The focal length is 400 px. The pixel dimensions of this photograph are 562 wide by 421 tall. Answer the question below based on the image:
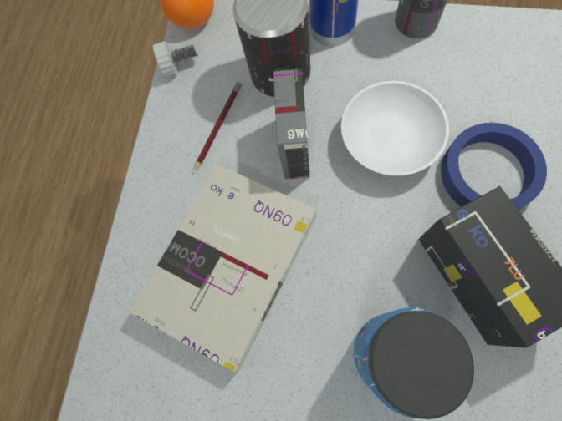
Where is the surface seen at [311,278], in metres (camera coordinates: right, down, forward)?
(0.032, 0.071, 0.412)

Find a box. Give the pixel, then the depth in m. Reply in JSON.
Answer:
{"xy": [503, 272], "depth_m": 0.321}

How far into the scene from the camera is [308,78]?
1.559ft

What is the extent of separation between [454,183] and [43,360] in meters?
1.127

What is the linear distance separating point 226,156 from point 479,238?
0.280 meters

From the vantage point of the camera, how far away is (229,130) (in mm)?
473

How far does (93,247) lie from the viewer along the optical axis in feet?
3.764

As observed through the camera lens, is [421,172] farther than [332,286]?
Yes

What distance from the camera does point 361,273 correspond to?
40.9 cm

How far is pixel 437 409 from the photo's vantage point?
10.41 inches

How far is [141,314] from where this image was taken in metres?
0.391

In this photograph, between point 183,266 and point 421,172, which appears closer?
point 183,266

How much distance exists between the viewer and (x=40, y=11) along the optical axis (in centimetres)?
142.9

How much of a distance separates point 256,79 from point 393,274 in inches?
10.46

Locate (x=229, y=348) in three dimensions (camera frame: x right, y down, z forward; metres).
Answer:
(-0.048, 0.130, 0.373)

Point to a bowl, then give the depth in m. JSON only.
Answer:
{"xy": [395, 128], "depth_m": 0.449}

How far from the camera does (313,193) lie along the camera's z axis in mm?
440

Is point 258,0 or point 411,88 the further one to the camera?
point 411,88

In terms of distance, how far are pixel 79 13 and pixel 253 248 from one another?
4.655 ft

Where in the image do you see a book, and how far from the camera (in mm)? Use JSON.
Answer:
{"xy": [225, 266], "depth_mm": 397}
